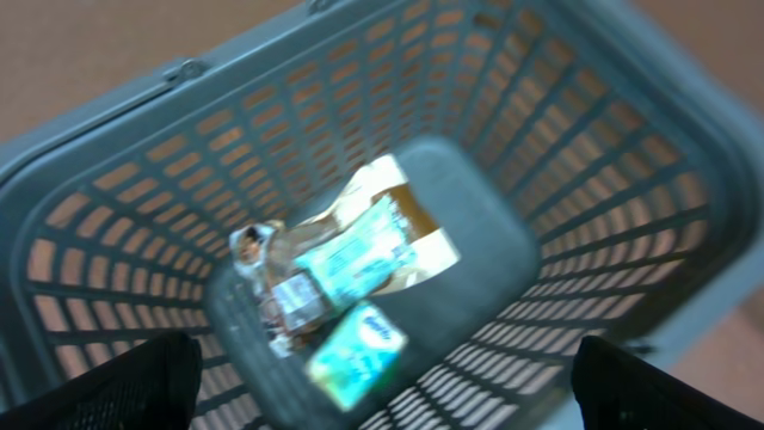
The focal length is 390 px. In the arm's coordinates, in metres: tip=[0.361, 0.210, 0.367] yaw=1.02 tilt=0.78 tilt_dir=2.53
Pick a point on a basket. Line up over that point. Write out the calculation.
Basket: pixel (597, 155)
Going straight down, the gripper lands at: (362, 346)
Offset right in the picture ≈ 0.190 m
Offset up in the picture ≈ 0.153 m
Picture right, in the arm's axes = (cos(yaw), sin(yaw)) = (cos(1.02), sin(1.02)) = (0.523, 0.852)
Picture up, in the arm's axes = (-sin(yaw), cos(yaw)) = (-0.852, 0.523)
Move = offset right × picture right + offset up × picture up = 0.190 × (0.523, 0.852) + 0.153 × (-0.852, 0.523) = (-0.031, 0.242) m
Target = tip + move = (0.361, 0.210) + (-0.031, 0.242) = (0.330, 0.452) m
Distance to move = √((-0.031)² + 0.242²) = 0.244 m
Lined up before the move (within 0.02 m)? 0.244 ≥ 0.02, so no
